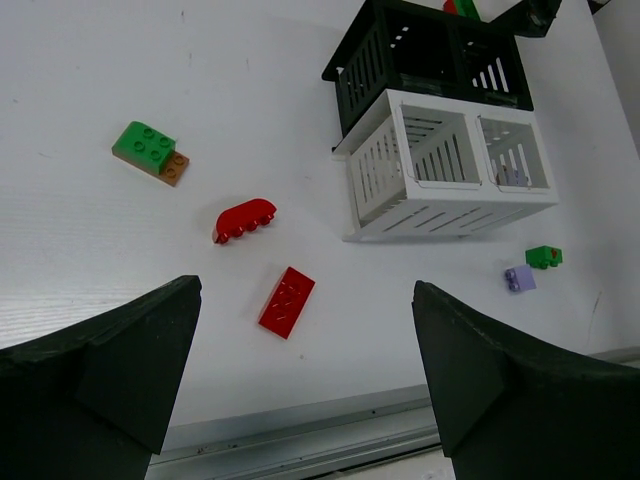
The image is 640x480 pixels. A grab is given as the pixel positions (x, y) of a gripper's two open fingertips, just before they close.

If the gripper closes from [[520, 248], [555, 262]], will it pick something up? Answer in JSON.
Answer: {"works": true}

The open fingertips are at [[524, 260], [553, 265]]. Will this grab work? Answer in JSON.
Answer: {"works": true}

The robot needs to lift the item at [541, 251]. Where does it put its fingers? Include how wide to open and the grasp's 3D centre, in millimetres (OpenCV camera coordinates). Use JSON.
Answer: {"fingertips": [[537, 244], [539, 274]], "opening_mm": 44, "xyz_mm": [302, 22, 539]}

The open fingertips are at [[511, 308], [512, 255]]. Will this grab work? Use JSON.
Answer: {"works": true}

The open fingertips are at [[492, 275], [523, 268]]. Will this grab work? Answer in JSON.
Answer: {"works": true}

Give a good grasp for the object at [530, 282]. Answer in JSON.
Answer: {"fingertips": [[509, 255], [512, 307]]}

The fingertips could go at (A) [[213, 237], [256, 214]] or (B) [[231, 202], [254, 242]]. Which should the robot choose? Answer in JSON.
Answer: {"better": "B", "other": "too_narrow"}

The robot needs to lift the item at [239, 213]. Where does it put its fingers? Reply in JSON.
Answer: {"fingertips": [[230, 203], [250, 244]]}

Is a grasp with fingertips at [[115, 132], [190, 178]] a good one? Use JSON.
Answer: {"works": true}

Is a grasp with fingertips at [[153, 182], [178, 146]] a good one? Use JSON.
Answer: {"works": true}

